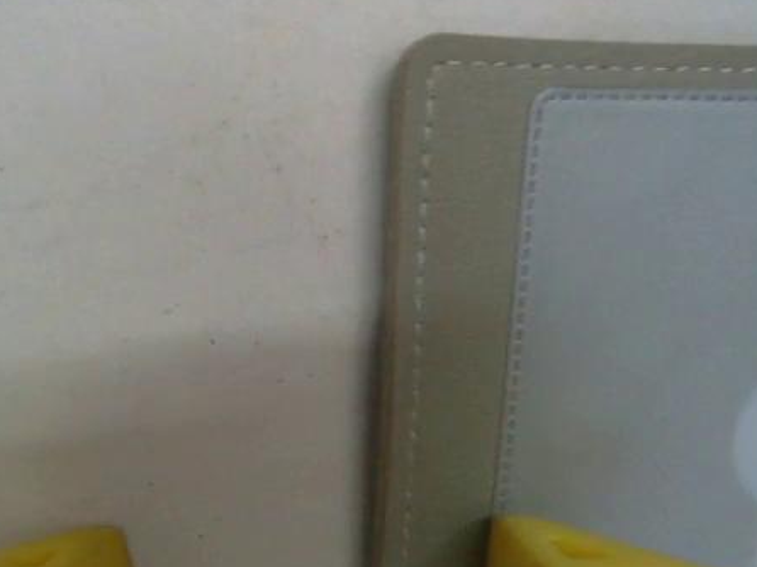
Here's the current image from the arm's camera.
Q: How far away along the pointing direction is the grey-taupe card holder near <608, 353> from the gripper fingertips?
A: 1.1cm
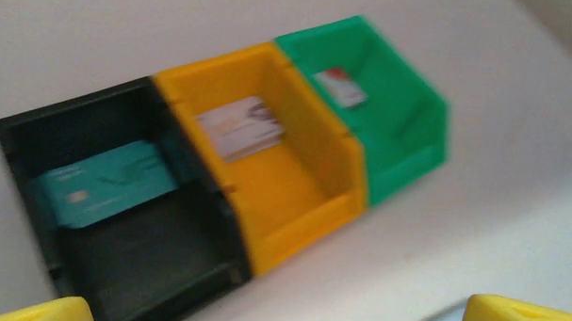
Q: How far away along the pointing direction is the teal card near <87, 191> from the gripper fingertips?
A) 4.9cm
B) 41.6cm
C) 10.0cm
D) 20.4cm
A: D
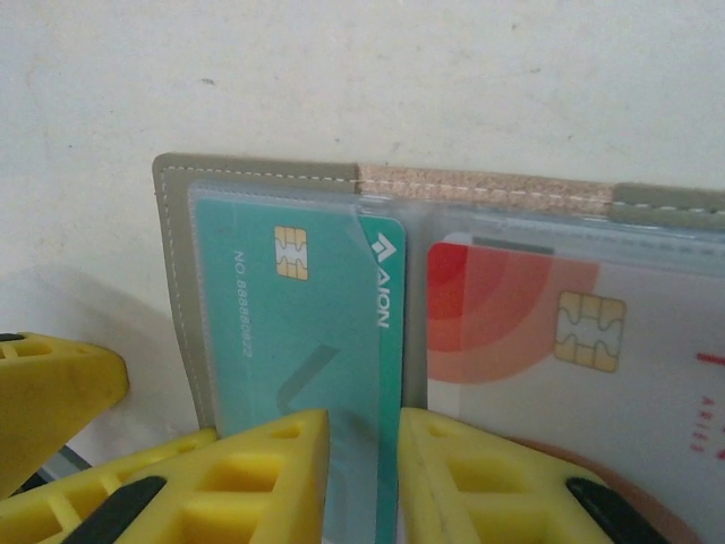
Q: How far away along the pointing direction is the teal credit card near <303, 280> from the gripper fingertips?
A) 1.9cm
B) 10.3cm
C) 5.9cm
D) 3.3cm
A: A
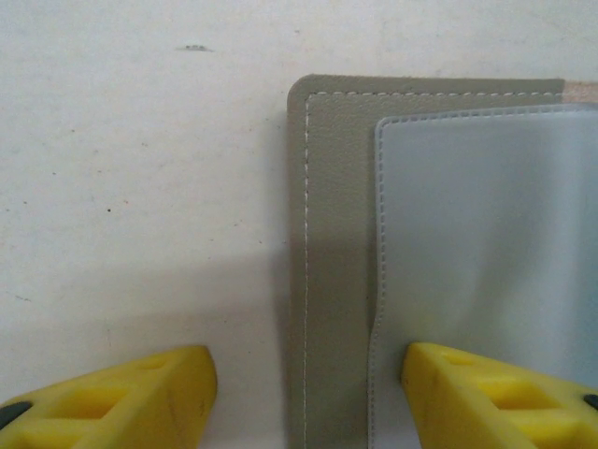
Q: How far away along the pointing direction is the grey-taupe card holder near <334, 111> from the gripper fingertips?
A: 0.6cm
